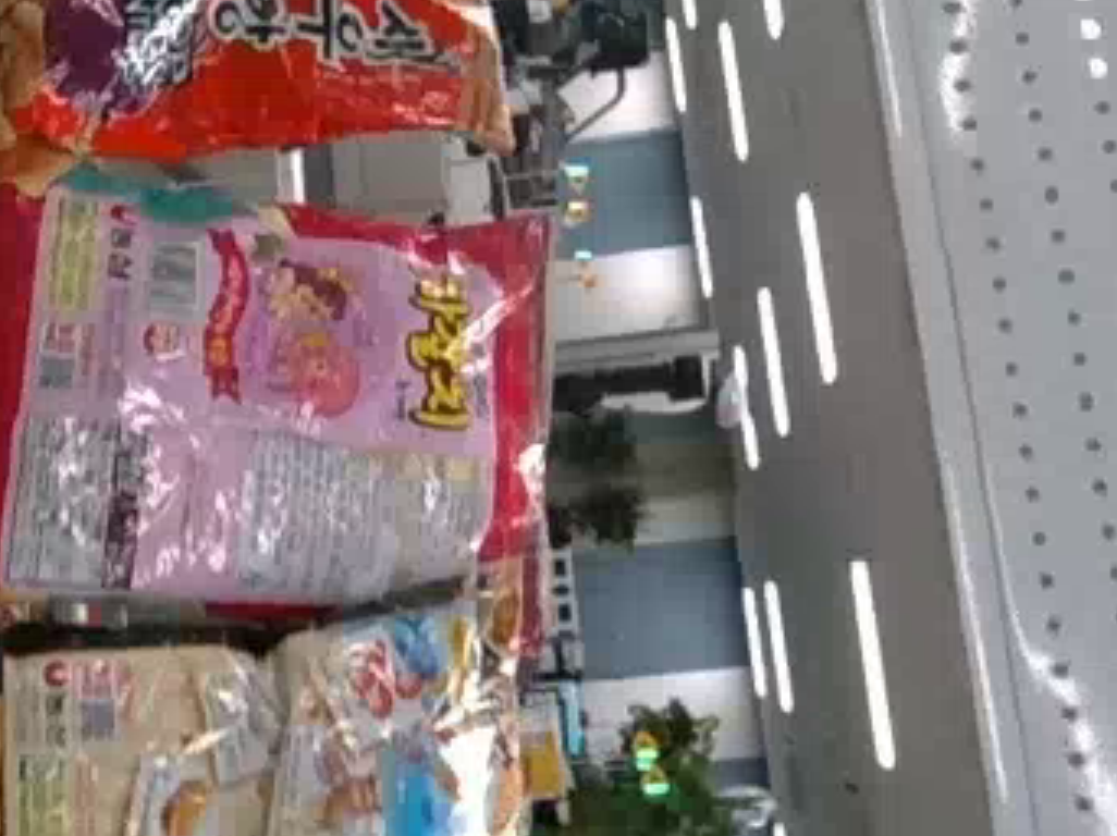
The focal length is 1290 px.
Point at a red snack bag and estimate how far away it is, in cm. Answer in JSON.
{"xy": [213, 403], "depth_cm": 44.1}
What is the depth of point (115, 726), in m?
0.40
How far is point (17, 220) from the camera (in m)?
0.43
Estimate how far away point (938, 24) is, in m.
0.50
